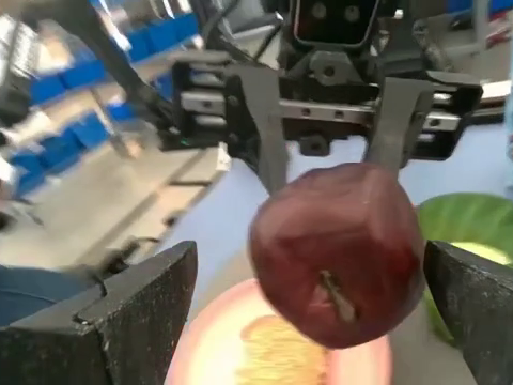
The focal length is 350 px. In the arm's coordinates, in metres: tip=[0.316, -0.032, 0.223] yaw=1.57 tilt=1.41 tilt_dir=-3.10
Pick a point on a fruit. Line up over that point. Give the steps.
Fruit: at (339, 257)
Where the gripper would land: (309, 253)
Offset right in the picture ~ 0.009 m
Offset up in the picture ~ -0.007 m
Picture right, in the arm's axes = (cos(yaw), sin(yaw)) = (cos(1.57), sin(1.57)) = (0.001, 1.000)
Picture up, in the arm's axes = (-sin(yaw), cos(yaw)) = (-1.000, 0.001)
Move = offset right * picture right + offset up * picture up = 0.009 * (0.001, 1.000) + (-0.007) * (-1.000, 0.001) = (0.007, 0.009) m
Goal = tip + move = (0.316, -0.032) + (0.007, 0.009) = (0.323, -0.023) m
Distance to move = sqrt(0.007**2 + 0.009**2) = 0.011 m
Lined up to begin with (within 0.02 m)? 0.011 < 0.02, so yes
